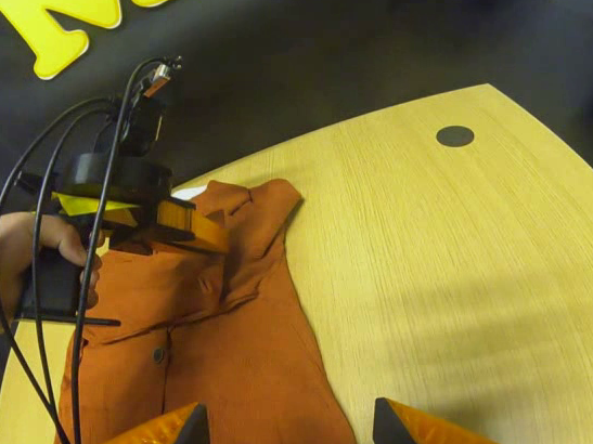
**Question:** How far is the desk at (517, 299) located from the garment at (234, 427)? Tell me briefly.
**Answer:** About 294 millimeters.

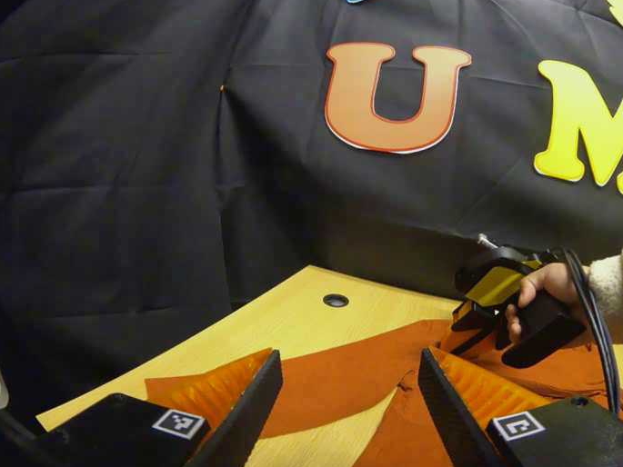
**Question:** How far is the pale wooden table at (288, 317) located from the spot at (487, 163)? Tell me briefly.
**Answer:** About 480 millimeters.

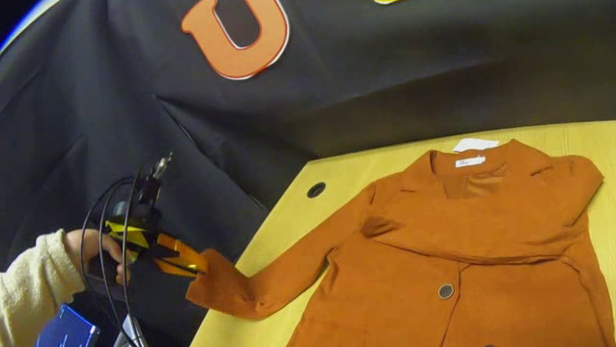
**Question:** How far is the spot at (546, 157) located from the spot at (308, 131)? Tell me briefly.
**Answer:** About 556 millimeters.

